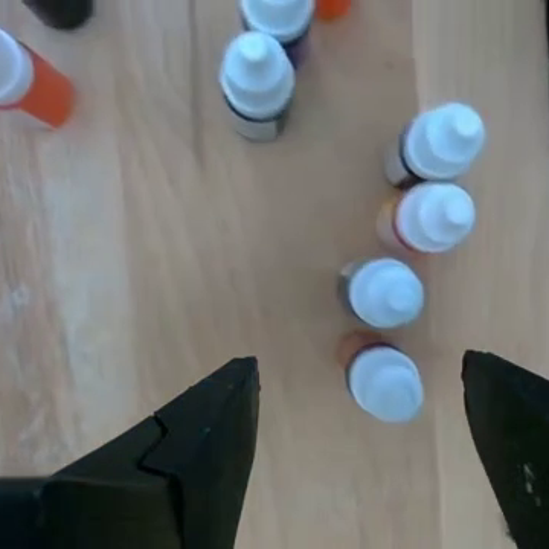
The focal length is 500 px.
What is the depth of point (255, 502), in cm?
15.7
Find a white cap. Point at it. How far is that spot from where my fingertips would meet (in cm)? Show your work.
Where the fingertips would meet: pixel (358, 367), depth ≈ 11.0 cm
White cap: pixel (385, 374), depth ≈ 11.8 cm
Forward = object depth - fingertip depth = 11.8 - 11.0 = 0.8 cm
Right of the fingertips ≈ 0.7 cm
Down from the fingertips ≈ 0.3 cm
Straight-line distance = √(forward² + right² + down²) = √(0.8² + 0.7² + 0.3²) = 1.1 cm
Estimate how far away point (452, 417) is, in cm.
16.1
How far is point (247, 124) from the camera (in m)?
0.13
